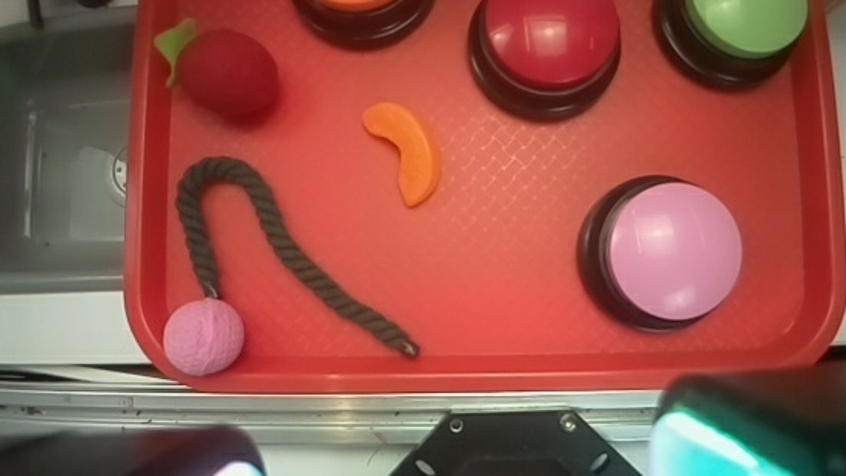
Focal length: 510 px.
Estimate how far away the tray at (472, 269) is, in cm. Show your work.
Actual size ≈ 40.7 cm
Opposite edges: (131, 146), (837, 146)
Size in pixels = 837 - 131 = 706 px
Depth = focal length × actual size / size in pixels = 510 × 40.7 / 706 = 29.4 cm
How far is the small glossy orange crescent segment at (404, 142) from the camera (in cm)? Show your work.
Actual size ≈ 5.6 cm
Opposite edges: (383, 103), (431, 192)
Size in pixels = √((431 - 383)² + (192 - 103)²) = 101 px
Depth = focal length × actual size / size in pixels = 510 × 5.6 / 101 = 28.3 cm
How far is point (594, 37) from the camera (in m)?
0.257
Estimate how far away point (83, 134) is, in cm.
29.6
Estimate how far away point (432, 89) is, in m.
0.292
